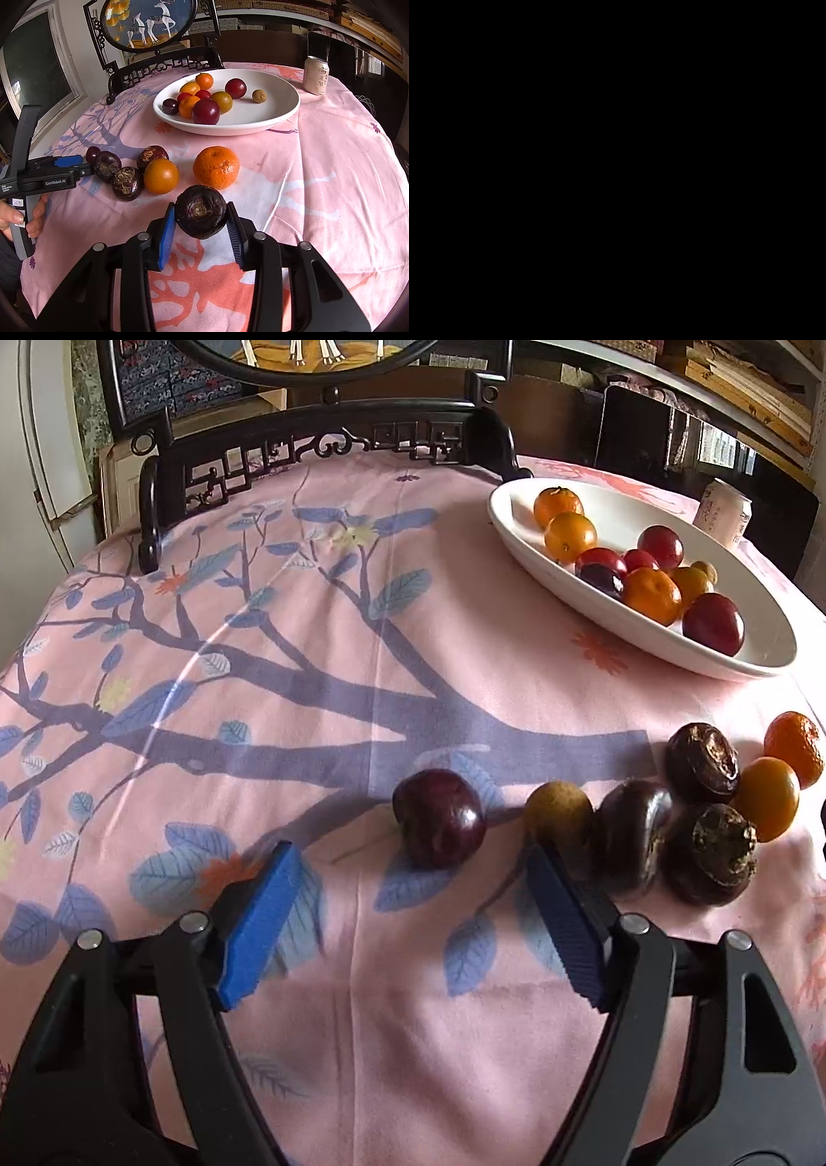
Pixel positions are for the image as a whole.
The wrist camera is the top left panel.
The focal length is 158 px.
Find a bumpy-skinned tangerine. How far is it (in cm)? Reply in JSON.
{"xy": [216, 167], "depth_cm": 13.9}
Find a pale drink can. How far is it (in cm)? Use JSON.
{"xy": [317, 77], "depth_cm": 23.9}
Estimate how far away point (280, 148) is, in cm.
17.7
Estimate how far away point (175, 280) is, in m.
0.104
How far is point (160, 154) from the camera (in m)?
0.180
